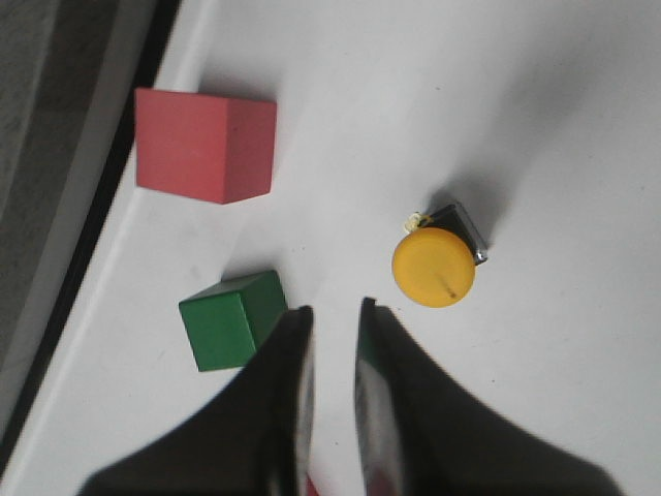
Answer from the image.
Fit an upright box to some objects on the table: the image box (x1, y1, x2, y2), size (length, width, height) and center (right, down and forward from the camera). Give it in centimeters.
- red object: [135, 88, 277, 204], [6.2, 5.7, 6.0], [-7.2, -6.4, 30.8] cm

